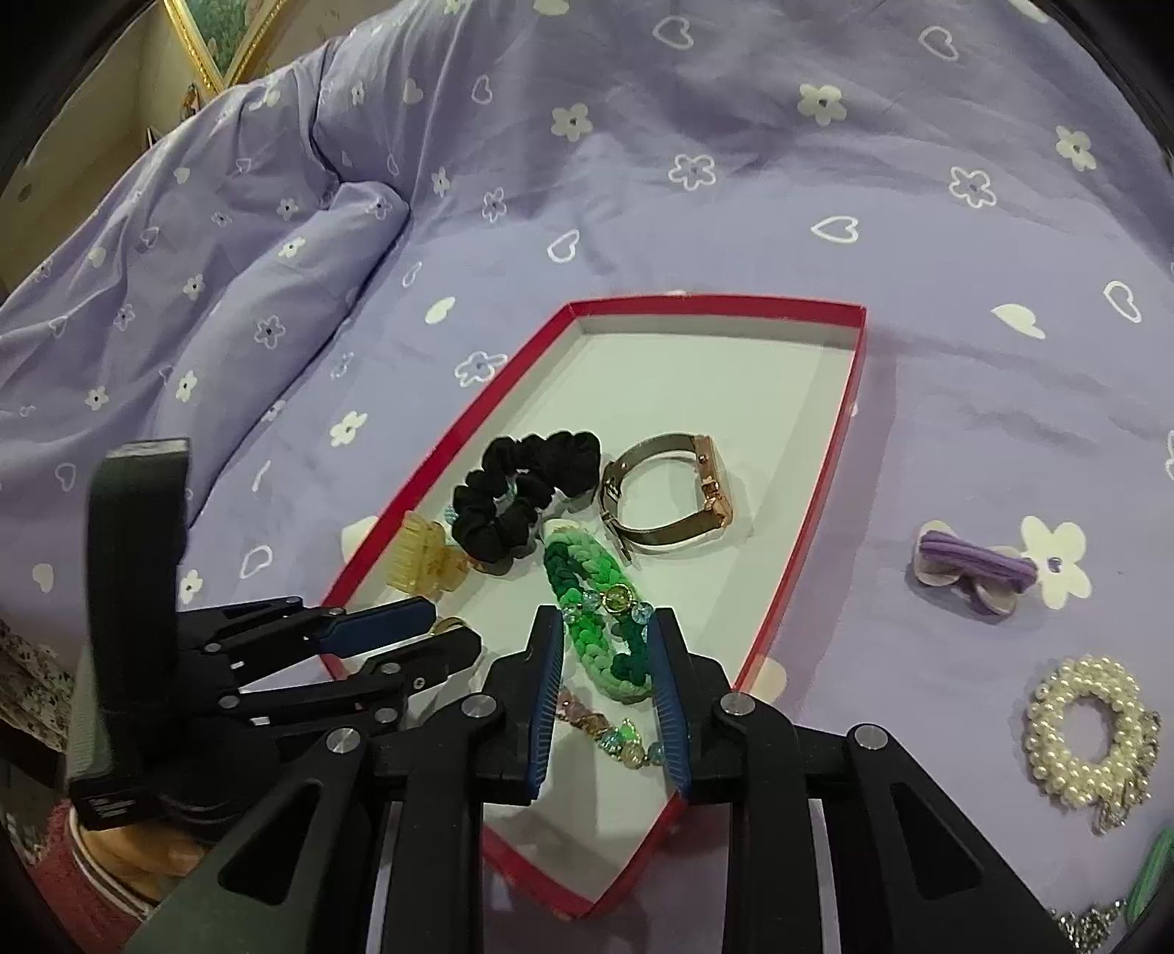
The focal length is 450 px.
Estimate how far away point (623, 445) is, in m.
0.234
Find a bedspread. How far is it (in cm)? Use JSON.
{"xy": [748, 144], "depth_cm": 27.6}
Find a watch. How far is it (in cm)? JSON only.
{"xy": [715, 514], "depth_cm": 17.2}
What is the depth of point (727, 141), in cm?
28.2
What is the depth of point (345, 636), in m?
0.164
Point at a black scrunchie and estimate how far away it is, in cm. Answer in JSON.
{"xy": [564, 461], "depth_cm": 21.5}
